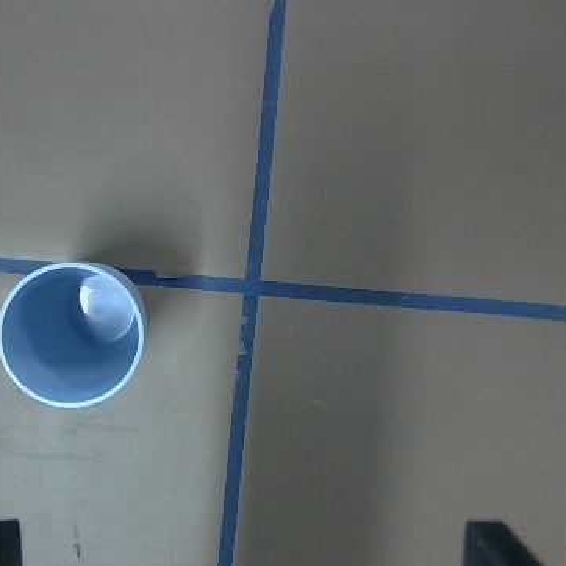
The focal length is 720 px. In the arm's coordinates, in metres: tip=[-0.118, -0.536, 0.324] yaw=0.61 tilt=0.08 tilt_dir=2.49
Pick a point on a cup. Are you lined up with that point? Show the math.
Cup: at (71, 329)
Spot straight below the gripper: (216, 345)
Offset right in the image ≈ -0.097 m
Offset up in the image ≈ 0.014 m
Image right, in the arm's axes = (cos(yaw), sin(yaw)) = (cos(0.61), sin(0.61)) = (0.820, 0.573)
Image up, in the arm's axes = (-sin(yaw), cos(yaw)) = (-0.573, 0.820)
Move = offset right × image right + offset up × image up = -0.097 × (0.820, 0.573) + 0.014 × (-0.573, 0.820) = (-0.088, -0.044) m
New position = tip + move = (-0.118, -0.536) + (-0.088, -0.044) = (-0.206, -0.580) m
Length of the move = √((-0.088)² + (-0.044)²) = 0.098 m
Lined up (within 0.02 m)? 0.098 ≥ 0.02, so no
